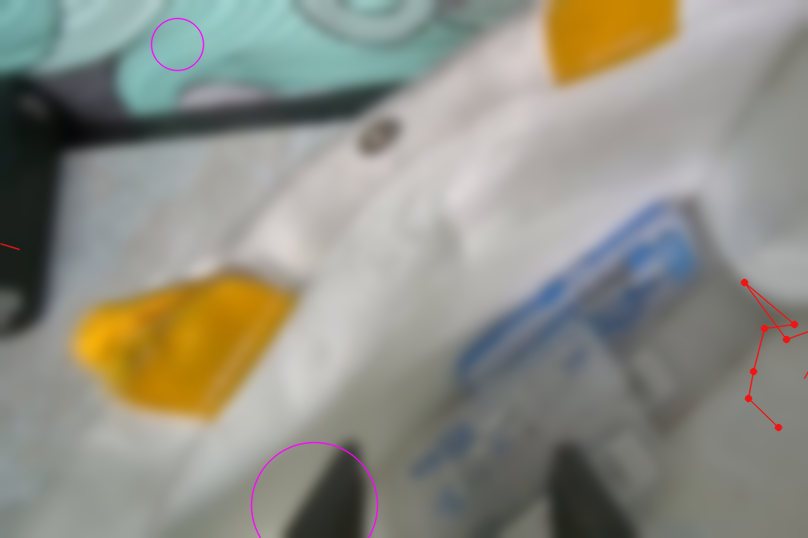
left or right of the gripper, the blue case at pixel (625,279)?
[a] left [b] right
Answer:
[b]
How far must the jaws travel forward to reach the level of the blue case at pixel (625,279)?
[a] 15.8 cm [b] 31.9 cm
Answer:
[a]
